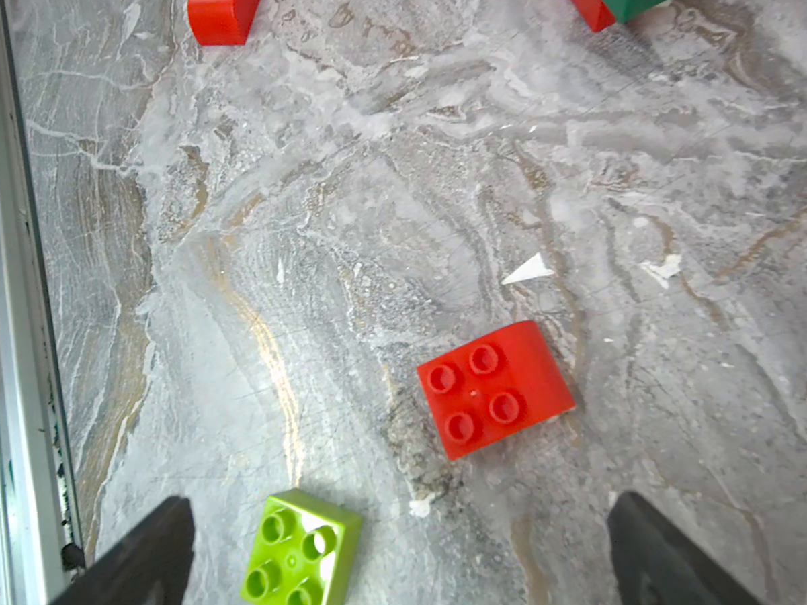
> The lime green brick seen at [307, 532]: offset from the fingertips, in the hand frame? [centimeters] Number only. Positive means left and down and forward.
3.5, 6.0, 3.9
